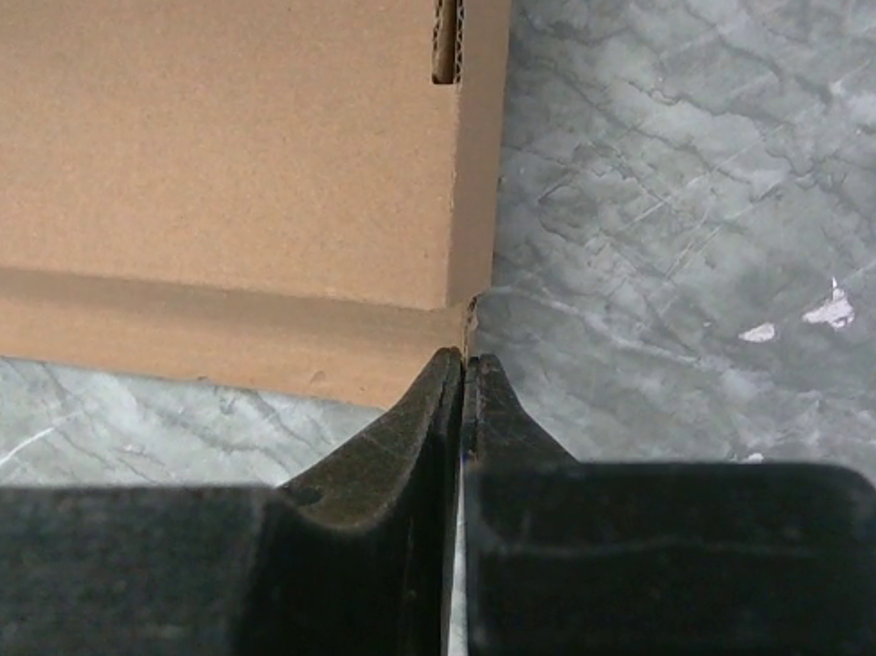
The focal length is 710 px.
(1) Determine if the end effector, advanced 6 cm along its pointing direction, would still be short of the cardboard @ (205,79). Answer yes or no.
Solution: no
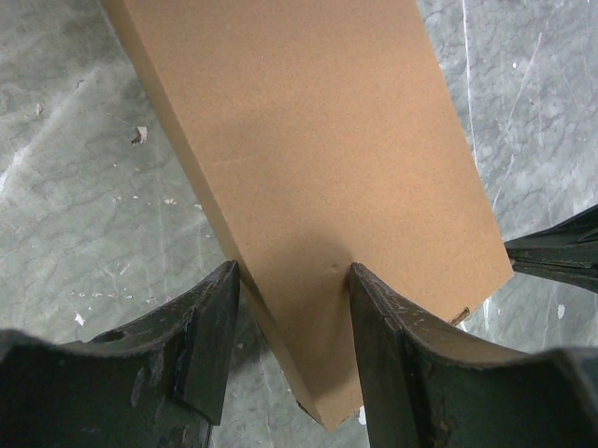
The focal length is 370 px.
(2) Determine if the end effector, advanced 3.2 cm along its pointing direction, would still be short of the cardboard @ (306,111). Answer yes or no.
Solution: yes
